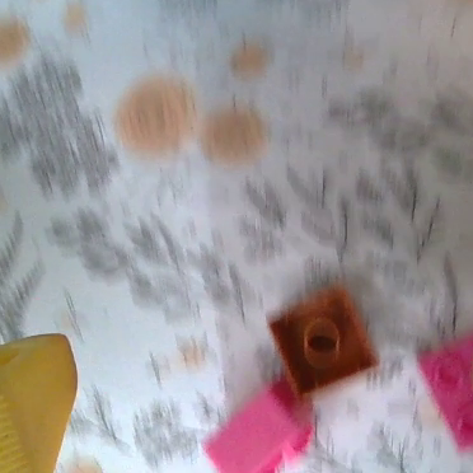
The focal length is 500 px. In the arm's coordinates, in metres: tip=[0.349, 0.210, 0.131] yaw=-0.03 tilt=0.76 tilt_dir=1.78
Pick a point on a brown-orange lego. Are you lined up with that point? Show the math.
Brown-orange lego: pixel (322, 340)
Where the gripper would land if lowered straight down: (328, 338)
Error right in the image ≈ -0.003 m
Error up in the image ≈ 0.000 m
Image right, in the arm's axes = (cos(yaw), sin(yaw)) = (cos(-0.03), sin(-0.03)) = (1.000, -0.030)
Image up, in the arm's axes = (-sin(yaw), cos(yaw)) = (0.030, 1.000)
Move = error right * image right + error up * image up = -0.003 * (1.000, -0.030) + 0.000 * (0.030, 1.000) = (-0.003, 0.000) m
New position = tip + move = (0.349, 0.210) + (-0.003, 0.000) = (0.346, 0.210) m
Length of the move = sqrt((-0.003)^2 + 0.000^2) = 0.003 m
Lined up (within 0.02 m)? 0.003 < 0.02, so yes
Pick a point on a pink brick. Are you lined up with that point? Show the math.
Pink brick: pixel (446, 368)
Where the gripper would land if lowered straight down: (328, 338)
Error right in the image ≈ 0.039 m
Error up in the image ≈ -0.010 m
Image right, in the arm's axes = (cos(yaw), sin(yaw)) = (cos(-0.03), sin(-0.03)) = (1.000, -0.030)
Image up, in the arm's axes = (-sin(yaw), cos(yaw)) = (0.030, 1.000)
Move = error right * image right + error up * image up = 0.039 * (1.000, -0.030) + (-0.010) * (0.030, 1.000) = (0.039, -0.011) m
New position = tip + move = (0.349, 0.210) + (0.039, -0.011) = (0.388, 0.199) m
Length of the move = sqrt(0.039^2 + (-0.011)^2) = 0.041 m
Lined up (within 0.02 m)? 0.041 >= 0.02, so no
